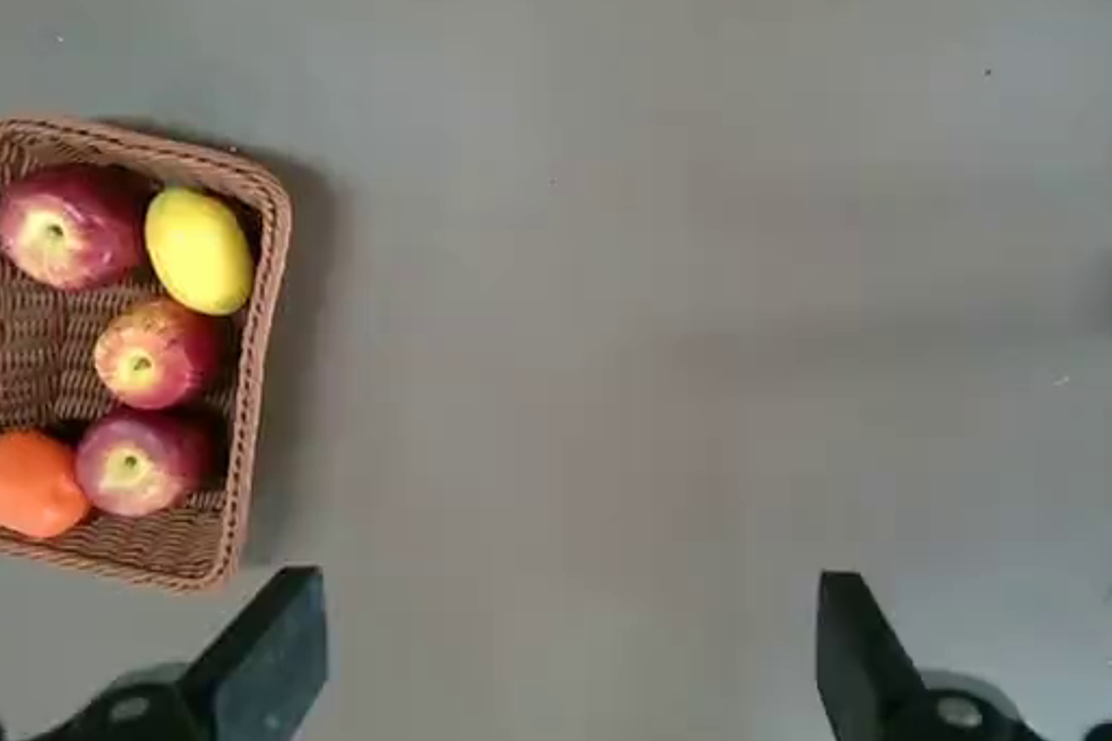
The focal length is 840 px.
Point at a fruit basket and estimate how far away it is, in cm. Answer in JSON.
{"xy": [27, 373], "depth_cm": 57.3}
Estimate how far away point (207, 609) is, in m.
0.634
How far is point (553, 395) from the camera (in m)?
0.604
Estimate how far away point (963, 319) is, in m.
0.594
